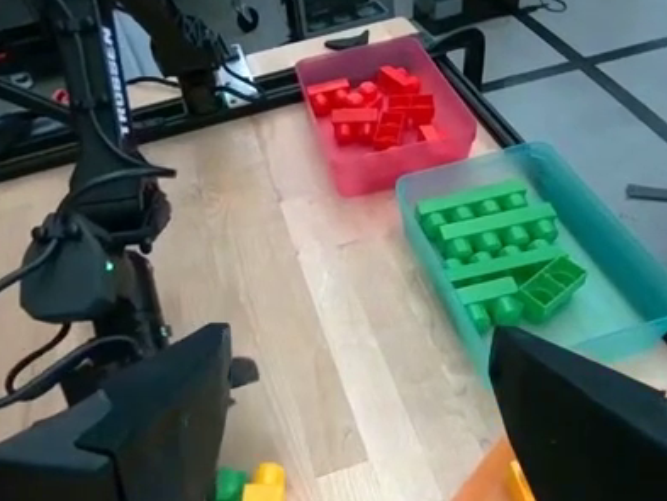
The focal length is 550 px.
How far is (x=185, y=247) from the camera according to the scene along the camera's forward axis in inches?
26.26

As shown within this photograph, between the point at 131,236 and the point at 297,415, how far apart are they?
22.2 centimetres

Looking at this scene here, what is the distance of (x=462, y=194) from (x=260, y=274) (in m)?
0.25

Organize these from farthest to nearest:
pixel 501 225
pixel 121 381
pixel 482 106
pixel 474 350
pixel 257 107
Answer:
pixel 257 107, pixel 482 106, pixel 501 225, pixel 474 350, pixel 121 381

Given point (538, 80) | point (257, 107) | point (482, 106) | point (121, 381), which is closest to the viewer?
point (121, 381)

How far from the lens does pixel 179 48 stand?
0.71 metres

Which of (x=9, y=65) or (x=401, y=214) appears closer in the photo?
(x=401, y=214)

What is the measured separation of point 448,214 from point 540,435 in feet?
1.78

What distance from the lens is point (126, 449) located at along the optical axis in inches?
2.34

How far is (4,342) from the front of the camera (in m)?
0.59

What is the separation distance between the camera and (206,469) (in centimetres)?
8.8

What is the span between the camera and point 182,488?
0.08 meters

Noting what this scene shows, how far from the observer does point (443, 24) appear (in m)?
2.62

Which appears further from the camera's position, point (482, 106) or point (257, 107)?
point (257, 107)

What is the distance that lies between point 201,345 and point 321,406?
442 mm

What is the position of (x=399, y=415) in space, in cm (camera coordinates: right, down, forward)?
(6.0, 14.9, 49.9)

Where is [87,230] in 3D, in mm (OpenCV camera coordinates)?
(-179, -15, 392)

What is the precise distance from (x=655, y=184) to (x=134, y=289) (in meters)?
1.83

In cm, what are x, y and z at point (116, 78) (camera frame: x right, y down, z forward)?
(-18.8, -14.8, 46.5)

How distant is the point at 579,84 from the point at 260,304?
6.739ft

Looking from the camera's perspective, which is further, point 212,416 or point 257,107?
point 257,107

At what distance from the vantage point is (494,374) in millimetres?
106

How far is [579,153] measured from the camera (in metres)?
1.93
